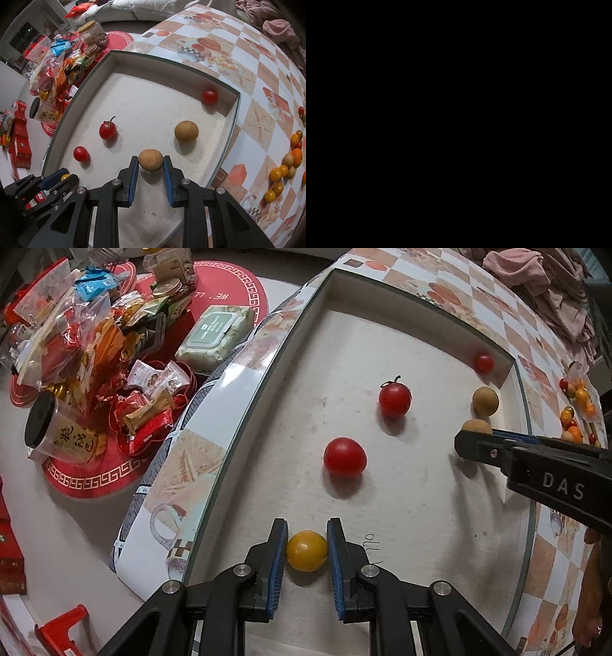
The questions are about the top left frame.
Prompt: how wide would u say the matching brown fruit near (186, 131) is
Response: 2.6 centimetres

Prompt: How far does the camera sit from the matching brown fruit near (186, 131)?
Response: 11.6 centimetres

